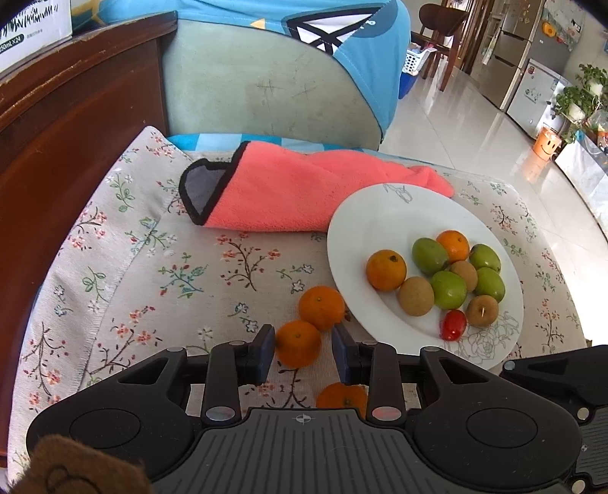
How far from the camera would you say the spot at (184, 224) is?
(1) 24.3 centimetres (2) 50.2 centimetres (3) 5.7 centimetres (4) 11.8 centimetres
(1)
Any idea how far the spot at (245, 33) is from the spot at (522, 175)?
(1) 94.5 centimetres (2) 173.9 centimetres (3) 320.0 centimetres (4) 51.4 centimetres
(2)
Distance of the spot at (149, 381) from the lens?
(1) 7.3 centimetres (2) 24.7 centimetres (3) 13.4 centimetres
(1)
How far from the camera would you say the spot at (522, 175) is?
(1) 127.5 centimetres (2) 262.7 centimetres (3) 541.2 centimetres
(1)
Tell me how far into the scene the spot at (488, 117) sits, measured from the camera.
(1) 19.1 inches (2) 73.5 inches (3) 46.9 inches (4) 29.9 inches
(2)
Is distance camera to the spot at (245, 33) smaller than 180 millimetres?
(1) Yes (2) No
(2)
